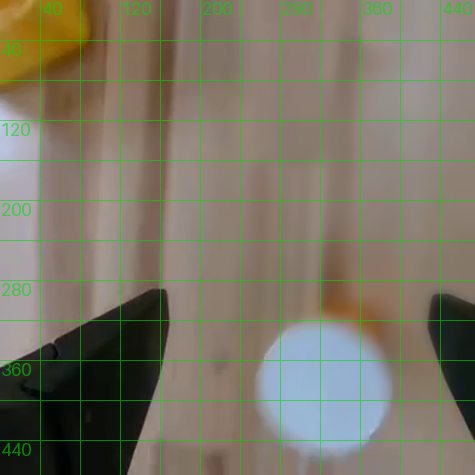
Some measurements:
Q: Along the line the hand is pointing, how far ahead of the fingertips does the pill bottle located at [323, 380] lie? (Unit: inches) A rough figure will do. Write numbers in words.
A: one inch
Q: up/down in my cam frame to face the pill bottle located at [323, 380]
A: down
